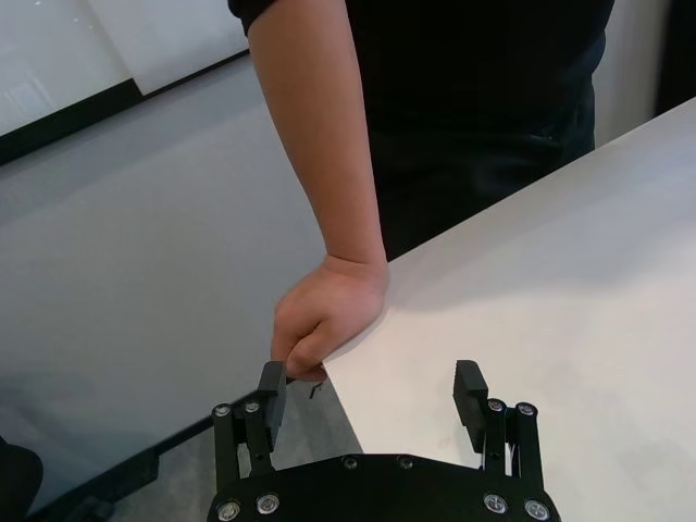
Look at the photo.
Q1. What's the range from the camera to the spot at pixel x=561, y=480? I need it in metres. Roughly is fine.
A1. 0.2 m

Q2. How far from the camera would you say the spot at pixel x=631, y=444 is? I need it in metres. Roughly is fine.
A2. 0.2 m

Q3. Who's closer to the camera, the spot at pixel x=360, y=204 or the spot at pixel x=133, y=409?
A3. The spot at pixel x=360, y=204

